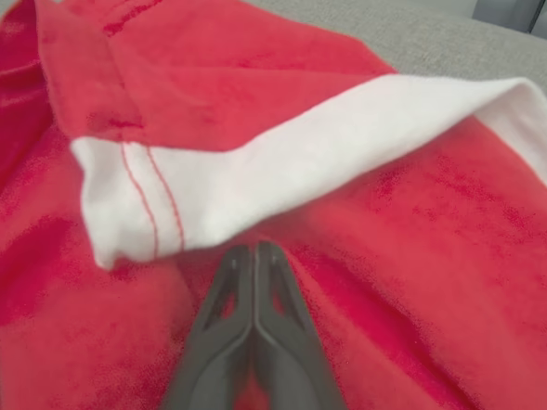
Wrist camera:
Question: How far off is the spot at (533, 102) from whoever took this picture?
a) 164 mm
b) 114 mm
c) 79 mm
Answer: b

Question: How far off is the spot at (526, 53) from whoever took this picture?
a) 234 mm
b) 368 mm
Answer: a

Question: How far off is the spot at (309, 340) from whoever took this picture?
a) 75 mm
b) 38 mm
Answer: a

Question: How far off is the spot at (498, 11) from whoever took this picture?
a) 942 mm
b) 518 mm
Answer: b

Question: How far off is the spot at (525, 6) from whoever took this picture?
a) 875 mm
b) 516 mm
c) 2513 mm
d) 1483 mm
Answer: b

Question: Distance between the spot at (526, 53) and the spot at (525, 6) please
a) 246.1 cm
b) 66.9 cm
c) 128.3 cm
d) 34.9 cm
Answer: d

